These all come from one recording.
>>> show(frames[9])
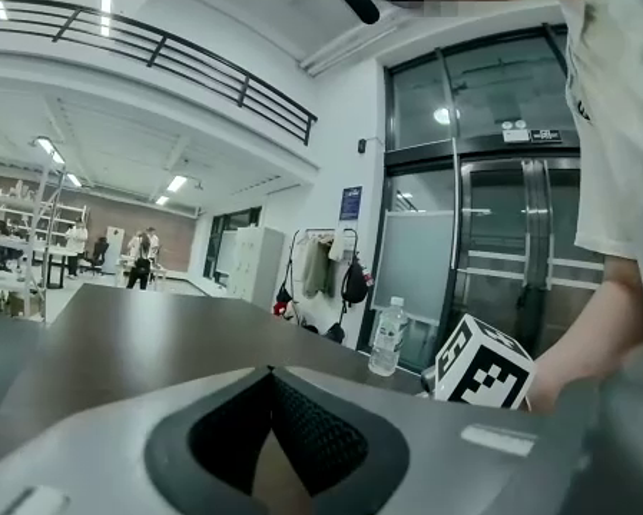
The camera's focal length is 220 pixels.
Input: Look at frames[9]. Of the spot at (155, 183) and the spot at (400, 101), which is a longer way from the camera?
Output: The spot at (155, 183).
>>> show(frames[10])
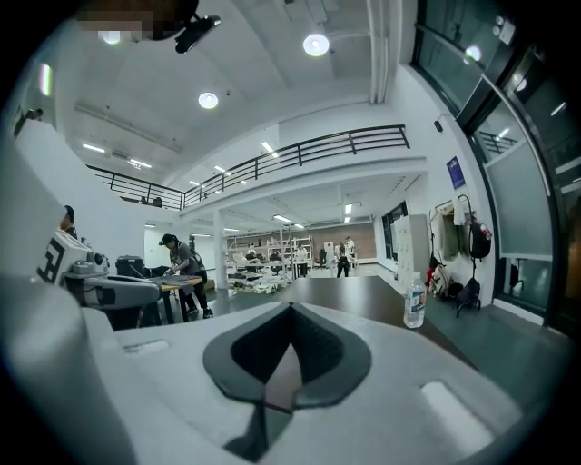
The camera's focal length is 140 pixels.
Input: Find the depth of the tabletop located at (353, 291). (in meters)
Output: 0.91 m.
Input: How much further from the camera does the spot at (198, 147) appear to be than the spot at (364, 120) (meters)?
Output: 1.63 m.
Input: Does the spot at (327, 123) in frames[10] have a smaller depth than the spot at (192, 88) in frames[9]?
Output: Nope.
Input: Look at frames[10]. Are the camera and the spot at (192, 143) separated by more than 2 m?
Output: Yep.
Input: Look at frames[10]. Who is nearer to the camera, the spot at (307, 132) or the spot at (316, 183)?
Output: The spot at (316, 183).
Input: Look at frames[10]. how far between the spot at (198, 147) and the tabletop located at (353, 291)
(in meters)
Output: 6.63 m.
